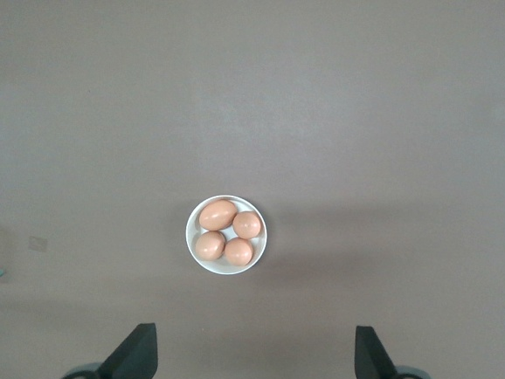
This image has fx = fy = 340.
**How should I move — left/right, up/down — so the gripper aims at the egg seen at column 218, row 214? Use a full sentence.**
The sideways and vertical offset from the gripper's axis to the egg seen at column 218, row 214 is 0.078 metres to the left and 0.016 metres up.

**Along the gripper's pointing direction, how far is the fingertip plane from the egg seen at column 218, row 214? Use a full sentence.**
The approach depth from the fingertips to the egg seen at column 218, row 214 is about 0.338 metres.

